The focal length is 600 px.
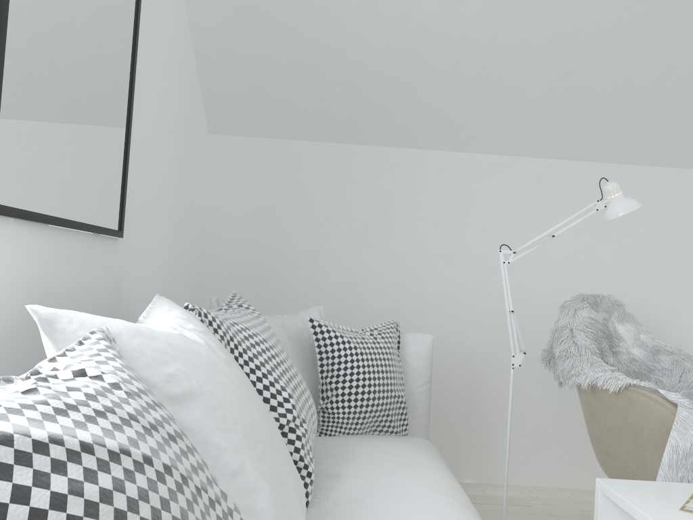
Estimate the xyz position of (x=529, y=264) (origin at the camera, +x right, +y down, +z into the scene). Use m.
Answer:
(0.91, 0.02, 2.99)

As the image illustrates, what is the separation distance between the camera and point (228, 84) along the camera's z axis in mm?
2690

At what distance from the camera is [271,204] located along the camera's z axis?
9.69 ft

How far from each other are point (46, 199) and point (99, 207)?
0.99 ft

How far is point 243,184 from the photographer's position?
2950mm

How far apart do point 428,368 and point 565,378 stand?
49 cm

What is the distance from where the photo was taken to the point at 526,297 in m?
2.98

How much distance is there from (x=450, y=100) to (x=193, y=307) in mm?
1823

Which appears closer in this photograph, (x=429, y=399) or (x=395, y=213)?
(x=429, y=399)

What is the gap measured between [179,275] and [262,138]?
0.83 meters

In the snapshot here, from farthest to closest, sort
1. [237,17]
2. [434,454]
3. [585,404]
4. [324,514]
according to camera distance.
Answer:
1. [237,17]
2. [585,404]
3. [434,454]
4. [324,514]

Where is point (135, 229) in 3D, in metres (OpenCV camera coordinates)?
(-0.68, -0.10, 1.94)

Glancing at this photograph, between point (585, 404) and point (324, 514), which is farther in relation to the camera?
point (585, 404)

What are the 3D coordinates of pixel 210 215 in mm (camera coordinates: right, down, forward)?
(-668, -217, 2940)

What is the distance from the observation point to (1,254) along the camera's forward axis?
3.80ft

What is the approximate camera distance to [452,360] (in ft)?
9.71

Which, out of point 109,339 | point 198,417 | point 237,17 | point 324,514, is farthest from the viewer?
point 237,17

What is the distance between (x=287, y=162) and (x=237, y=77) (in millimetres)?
487

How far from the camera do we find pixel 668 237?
301 centimetres

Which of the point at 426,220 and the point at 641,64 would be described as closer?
the point at 641,64

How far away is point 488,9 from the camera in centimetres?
233

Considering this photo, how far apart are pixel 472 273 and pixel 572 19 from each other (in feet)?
3.98

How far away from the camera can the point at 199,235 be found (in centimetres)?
291
